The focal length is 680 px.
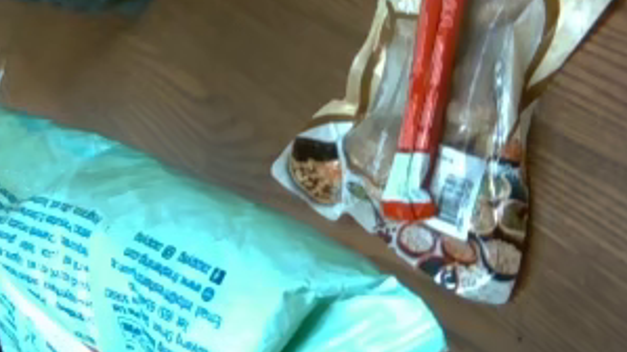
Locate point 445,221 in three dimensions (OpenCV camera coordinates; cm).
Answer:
(6.2, 2.2, 33.6)

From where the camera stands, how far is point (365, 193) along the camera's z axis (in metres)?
0.368

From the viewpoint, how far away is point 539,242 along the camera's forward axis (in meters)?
0.331

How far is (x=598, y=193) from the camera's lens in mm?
317

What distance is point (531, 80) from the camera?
340mm

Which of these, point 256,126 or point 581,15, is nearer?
point 581,15

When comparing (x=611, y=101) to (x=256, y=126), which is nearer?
(x=611, y=101)

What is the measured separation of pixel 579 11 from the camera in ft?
1.062

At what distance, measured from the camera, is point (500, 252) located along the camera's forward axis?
326mm

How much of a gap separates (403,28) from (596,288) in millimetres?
165

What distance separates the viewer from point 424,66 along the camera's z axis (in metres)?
0.343

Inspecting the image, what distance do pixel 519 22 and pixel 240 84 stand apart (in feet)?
0.762

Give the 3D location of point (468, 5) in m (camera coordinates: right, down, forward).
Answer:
(0.072, -0.081, 0.338)

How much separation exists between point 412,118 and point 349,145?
4.9 centimetres

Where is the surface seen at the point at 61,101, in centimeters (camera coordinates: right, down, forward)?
(-27.7, -8.2, 72.2)

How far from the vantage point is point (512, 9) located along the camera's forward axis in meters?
0.325

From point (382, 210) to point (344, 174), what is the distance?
3.4 centimetres

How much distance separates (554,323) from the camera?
31.8 cm

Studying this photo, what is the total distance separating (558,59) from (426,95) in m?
0.062

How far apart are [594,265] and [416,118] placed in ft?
0.337
